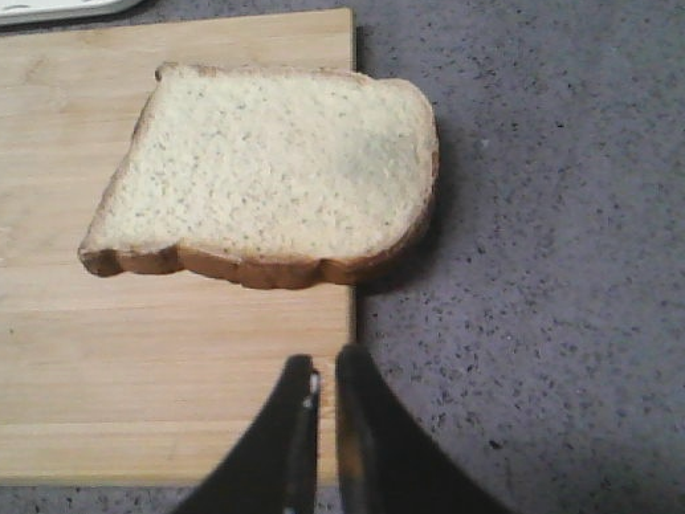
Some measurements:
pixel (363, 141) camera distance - 27 cm
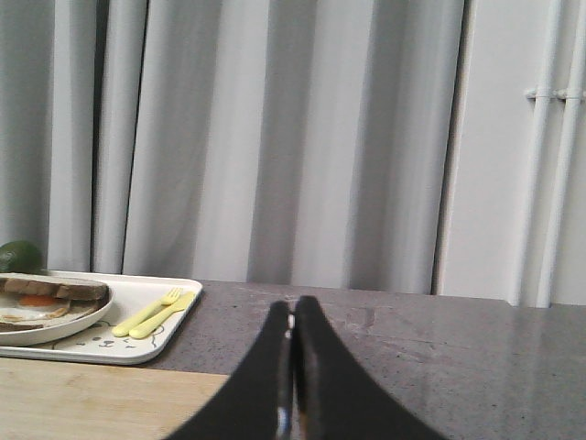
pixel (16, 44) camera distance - 77 cm
